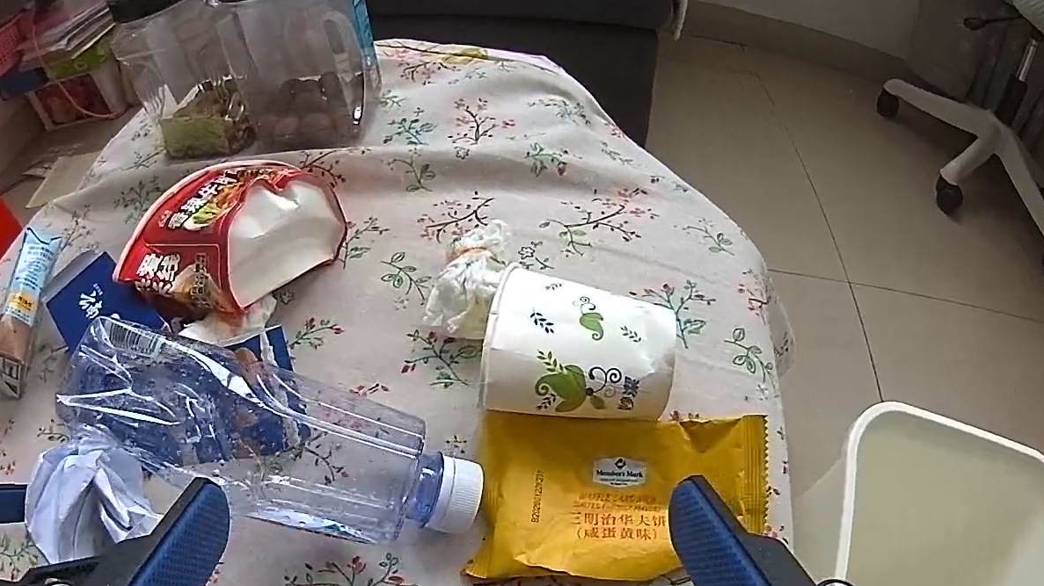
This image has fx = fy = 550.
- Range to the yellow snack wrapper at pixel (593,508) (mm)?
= 213
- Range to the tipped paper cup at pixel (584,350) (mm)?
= 212
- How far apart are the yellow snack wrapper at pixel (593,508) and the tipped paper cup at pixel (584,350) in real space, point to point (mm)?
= 67
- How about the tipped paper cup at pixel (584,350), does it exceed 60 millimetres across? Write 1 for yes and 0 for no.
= 1
